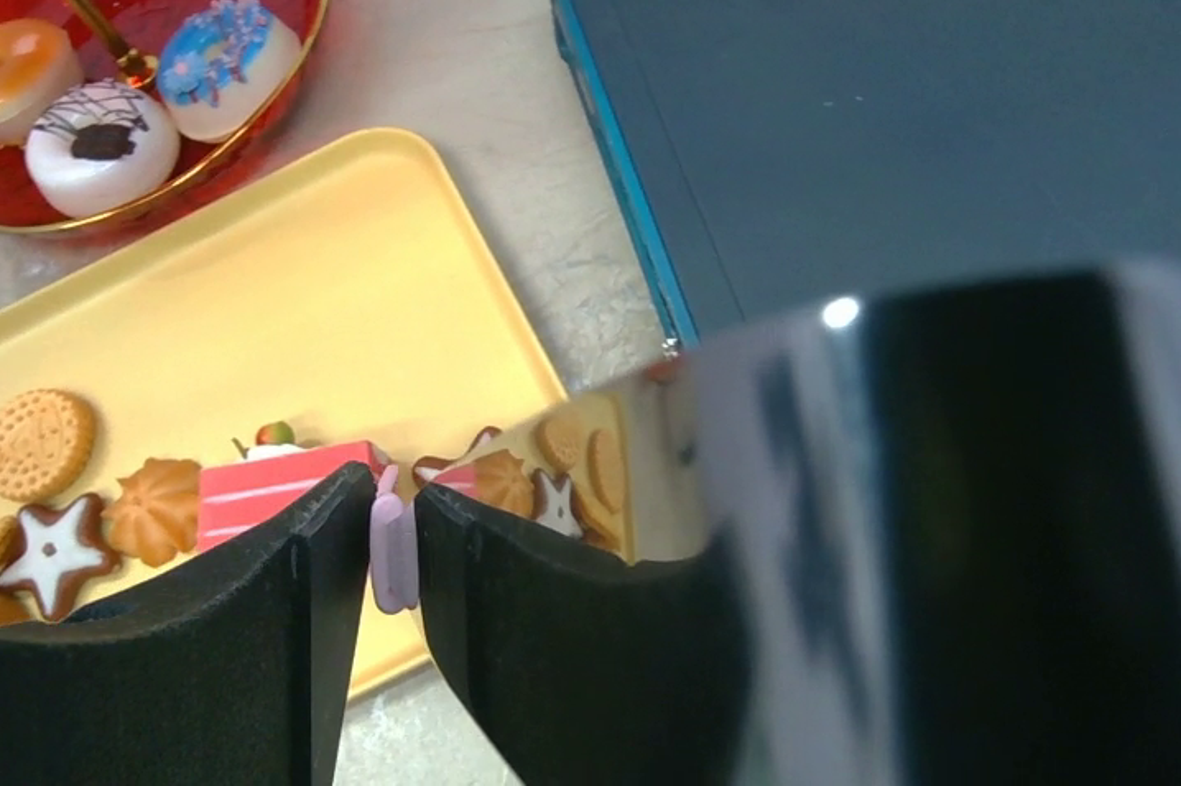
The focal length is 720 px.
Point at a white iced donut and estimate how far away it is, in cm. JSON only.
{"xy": [104, 137], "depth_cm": 31.3}
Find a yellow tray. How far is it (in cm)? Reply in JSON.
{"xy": [311, 308], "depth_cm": 30.3}
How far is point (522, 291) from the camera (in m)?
0.292
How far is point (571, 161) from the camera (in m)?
0.309
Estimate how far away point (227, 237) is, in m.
0.323
